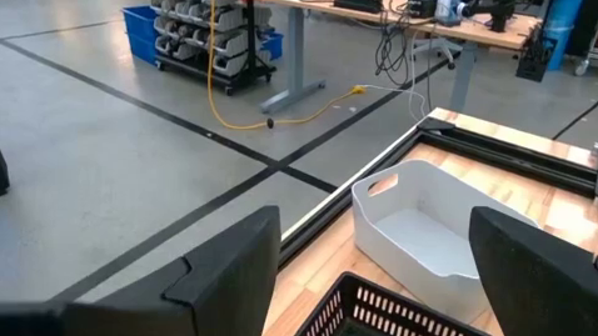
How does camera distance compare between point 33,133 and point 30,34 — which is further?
point 30,34

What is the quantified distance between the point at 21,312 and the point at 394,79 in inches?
142.43

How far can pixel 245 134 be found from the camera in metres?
2.59

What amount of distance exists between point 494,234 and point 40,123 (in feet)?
10.00

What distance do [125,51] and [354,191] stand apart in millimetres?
3904

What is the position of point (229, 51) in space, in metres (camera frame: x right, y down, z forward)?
(-0.490, -0.837, 2.950)

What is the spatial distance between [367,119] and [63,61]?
263.1 centimetres

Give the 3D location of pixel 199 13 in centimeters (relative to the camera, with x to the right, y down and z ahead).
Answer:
(-69.0, -109.1, 289.1)

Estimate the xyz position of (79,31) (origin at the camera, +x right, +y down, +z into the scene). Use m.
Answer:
(-2.238, -1.404, 4.343)

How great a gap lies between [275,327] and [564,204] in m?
0.48

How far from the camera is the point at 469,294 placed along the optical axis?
0.39m

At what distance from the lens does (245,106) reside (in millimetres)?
2936

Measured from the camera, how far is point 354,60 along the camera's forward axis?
3872 mm

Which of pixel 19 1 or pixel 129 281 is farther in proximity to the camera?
pixel 19 1

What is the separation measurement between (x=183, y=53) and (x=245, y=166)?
1.43 meters

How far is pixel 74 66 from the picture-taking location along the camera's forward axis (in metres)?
3.48

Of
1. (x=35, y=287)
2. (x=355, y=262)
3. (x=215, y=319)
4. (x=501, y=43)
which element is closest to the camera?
(x=215, y=319)

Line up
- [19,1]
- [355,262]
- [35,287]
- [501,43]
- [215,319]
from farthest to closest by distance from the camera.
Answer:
[19,1], [501,43], [35,287], [355,262], [215,319]

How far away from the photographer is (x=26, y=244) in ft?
5.78

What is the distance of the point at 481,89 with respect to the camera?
320.8 cm

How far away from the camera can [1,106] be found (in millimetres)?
2834

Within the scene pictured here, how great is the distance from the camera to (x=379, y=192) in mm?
537
